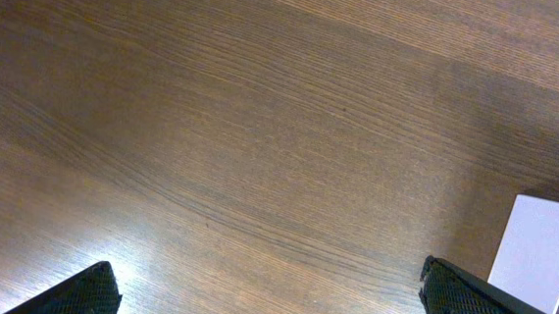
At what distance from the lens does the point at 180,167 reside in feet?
1.287

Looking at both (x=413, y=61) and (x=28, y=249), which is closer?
(x=413, y=61)

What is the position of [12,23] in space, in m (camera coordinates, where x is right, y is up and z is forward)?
(-0.358, 0.179, 0.420)

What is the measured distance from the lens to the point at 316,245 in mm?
373

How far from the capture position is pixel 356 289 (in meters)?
0.368

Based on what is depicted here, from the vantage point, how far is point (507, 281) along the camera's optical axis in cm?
31.6

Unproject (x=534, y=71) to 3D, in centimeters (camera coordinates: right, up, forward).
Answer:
(27.2, 9.1, 34.3)

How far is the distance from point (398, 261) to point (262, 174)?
186mm

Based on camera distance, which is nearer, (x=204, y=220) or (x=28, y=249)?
(x=204, y=220)

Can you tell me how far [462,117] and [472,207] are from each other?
100 millimetres

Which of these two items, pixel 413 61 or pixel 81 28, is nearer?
pixel 413 61

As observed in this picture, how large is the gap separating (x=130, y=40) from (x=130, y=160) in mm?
151

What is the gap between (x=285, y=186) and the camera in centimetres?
37.7

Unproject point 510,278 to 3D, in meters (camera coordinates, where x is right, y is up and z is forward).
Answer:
(0.230, -0.121, 0.315)

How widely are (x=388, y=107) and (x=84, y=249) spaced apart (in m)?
0.423

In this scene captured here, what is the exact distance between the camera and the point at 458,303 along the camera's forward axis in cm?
7.8

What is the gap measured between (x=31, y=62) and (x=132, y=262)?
0.977ft

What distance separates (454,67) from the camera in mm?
353

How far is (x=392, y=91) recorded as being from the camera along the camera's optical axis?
0.361 m

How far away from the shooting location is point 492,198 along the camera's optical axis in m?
0.349

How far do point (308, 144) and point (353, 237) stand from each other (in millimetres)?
120
